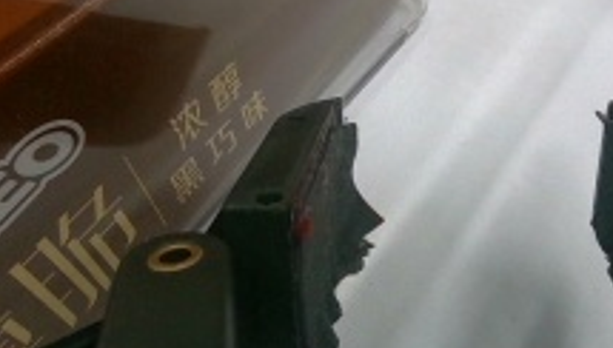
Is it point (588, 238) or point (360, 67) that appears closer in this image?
point (588, 238)

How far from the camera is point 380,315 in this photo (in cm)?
11.7

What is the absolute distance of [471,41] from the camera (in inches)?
5.92

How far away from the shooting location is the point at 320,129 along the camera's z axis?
8.4 centimetres

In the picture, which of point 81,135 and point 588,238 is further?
point 588,238

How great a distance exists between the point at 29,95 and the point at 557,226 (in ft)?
0.313

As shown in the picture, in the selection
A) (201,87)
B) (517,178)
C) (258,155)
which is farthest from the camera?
(517,178)

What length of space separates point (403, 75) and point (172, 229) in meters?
0.066

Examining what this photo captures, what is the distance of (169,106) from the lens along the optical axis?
98 millimetres

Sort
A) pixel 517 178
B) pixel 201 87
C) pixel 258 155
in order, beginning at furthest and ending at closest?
pixel 517 178, pixel 201 87, pixel 258 155

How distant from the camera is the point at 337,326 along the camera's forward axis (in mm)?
117

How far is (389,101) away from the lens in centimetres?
14.4

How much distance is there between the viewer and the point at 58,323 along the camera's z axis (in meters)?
0.100

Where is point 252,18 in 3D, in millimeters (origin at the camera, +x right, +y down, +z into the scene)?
(-9, -26, 103)

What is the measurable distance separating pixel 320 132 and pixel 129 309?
0.112 ft

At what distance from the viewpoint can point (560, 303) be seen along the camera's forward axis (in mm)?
113

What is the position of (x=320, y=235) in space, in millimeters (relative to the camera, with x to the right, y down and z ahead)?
(2, 8, 78)

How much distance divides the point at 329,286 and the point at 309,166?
17 millimetres

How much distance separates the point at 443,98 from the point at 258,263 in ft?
0.282

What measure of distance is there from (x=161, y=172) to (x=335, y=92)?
0.155ft

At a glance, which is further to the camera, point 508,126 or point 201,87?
point 508,126

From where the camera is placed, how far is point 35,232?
89mm

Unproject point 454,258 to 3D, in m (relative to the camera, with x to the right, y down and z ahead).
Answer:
(0.029, 0.017, 0.120)
